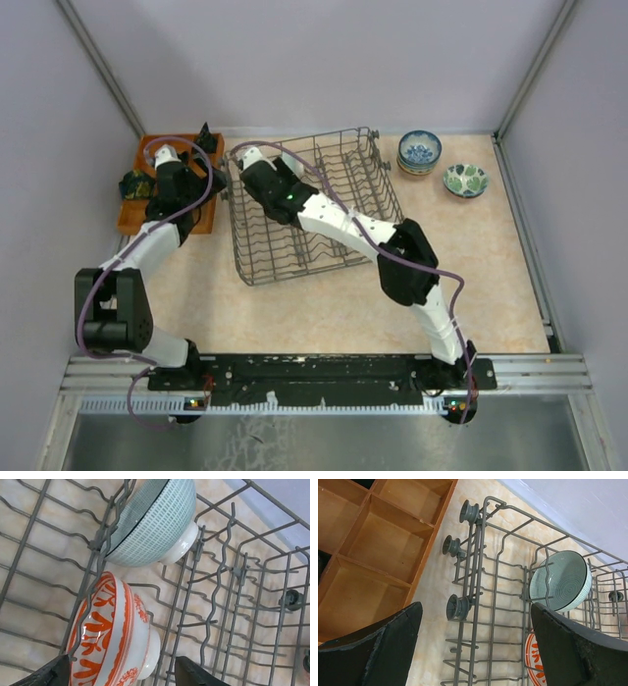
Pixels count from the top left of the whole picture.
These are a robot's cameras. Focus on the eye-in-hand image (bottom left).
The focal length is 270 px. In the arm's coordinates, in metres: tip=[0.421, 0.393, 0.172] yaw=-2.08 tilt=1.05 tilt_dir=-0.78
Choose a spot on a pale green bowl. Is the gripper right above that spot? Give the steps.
Pale green bowl: at (153, 517)
Where the gripper would land: (103, 656)
Offset right in the picture: about 0.038 m
Offset up in the picture: about 0.104 m
Picture right, in the arm's axes = (cos(yaw), sin(yaw)) = (cos(-2.08), sin(-2.08)) = (-0.487, -0.873)
Picture up, in the arm's axes = (-sin(yaw), cos(yaw)) = (0.873, -0.487)
Move = offset right * picture right + offset up * picture up = 0.038 * (-0.487, -0.873) + 0.104 * (0.873, -0.487) = (0.072, -0.084) m
Goal = tip + move = (0.421, 0.393) + (0.072, -0.084) = (0.493, 0.309) m
Length of the move = sqrt(0.072^2 + (-0.084)^2) = 0.111 m
Lined up (within 0.02 m)? 0.111 >= 0.02, so no
